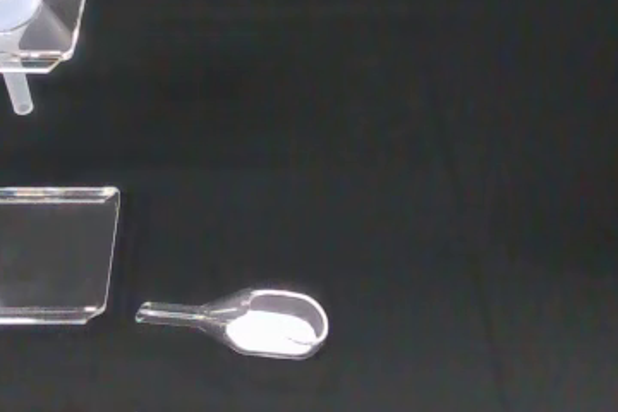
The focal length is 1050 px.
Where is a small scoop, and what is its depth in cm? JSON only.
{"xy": [254, 321], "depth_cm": 58.8}
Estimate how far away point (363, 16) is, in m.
0.809
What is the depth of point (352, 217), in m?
0.653
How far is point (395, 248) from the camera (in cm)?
63.4
